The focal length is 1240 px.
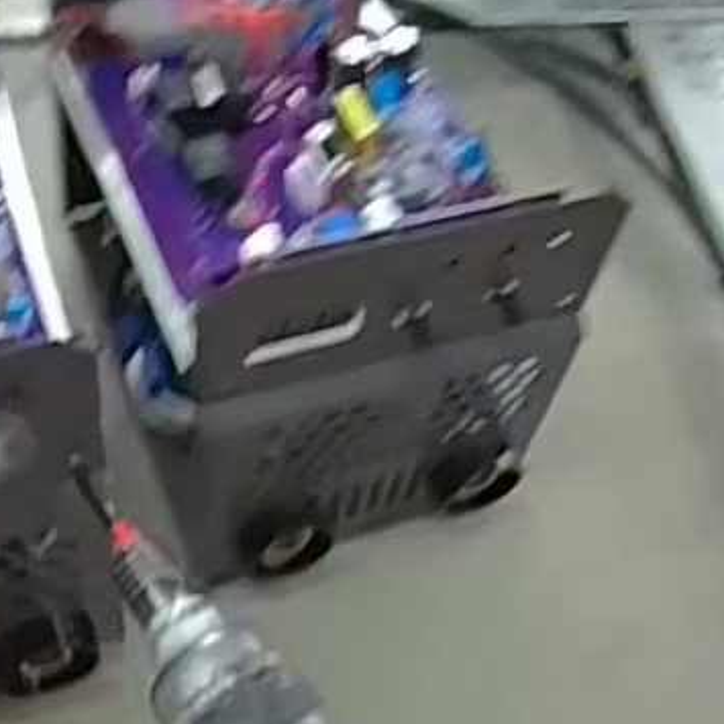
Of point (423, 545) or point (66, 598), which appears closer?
point (66, 598)

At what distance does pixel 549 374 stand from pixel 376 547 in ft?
0.377

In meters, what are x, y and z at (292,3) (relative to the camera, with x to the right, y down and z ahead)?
(-0.027, -0.142, 0.478)

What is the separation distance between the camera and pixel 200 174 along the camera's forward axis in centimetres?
44.9

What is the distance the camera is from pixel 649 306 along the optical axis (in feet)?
2.054

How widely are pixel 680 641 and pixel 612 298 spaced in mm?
170

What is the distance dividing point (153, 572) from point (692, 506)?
29.3 centimetres

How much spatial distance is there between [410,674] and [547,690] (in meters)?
0.056

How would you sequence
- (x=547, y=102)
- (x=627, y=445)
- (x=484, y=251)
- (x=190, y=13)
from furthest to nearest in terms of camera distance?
(x=547, y=102)
(x=627, y=445)
(x=190, y=13)
(x=484, y=251)

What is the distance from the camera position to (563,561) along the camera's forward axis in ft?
1.807

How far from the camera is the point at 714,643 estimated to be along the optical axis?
21.13 inches

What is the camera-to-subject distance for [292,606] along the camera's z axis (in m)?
0.532

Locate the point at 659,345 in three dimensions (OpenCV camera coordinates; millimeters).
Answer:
(144, -9, 616)

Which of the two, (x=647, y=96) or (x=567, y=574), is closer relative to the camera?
(x=567, y=574)

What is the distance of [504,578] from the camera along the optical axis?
0.550 metres

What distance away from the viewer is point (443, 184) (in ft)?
1.549

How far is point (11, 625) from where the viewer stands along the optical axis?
1.467ft

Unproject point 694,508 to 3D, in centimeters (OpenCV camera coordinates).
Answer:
(14.7, 6.4, 57.4)

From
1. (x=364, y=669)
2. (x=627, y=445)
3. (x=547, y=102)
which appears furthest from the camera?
(x=547, y=102)

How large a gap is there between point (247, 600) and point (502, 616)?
0.111 m

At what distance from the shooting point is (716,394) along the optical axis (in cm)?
62.1

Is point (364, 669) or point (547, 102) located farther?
point (547, 102)

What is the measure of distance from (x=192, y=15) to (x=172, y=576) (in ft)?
0.728
